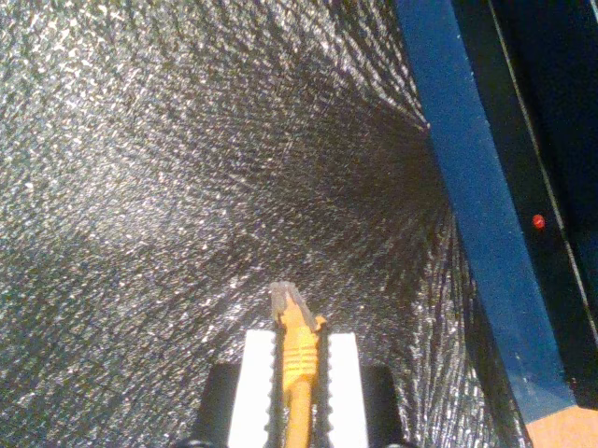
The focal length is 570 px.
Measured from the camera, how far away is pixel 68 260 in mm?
328

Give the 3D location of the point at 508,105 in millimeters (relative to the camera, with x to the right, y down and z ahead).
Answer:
(156, -90, 442)

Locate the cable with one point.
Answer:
[297,350]

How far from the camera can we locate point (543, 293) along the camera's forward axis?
0.449 meters

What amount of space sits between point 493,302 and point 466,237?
2.14 inches

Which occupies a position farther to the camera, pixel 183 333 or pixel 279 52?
pixel 279 52

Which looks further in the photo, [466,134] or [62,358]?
[466,134]

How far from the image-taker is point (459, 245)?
40.1cm

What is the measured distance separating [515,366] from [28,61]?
39.6 cm

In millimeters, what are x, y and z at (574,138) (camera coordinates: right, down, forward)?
(184, -57, 394)

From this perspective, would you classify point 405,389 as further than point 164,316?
Yes

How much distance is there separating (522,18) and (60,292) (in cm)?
36.1

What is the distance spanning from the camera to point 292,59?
1.280 feet

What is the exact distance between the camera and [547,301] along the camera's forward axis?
1.467 ft

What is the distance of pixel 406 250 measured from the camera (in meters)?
0.389

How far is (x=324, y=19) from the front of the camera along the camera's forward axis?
0.400 meters

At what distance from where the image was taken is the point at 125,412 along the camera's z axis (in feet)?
1.063

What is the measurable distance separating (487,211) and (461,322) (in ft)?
0.344
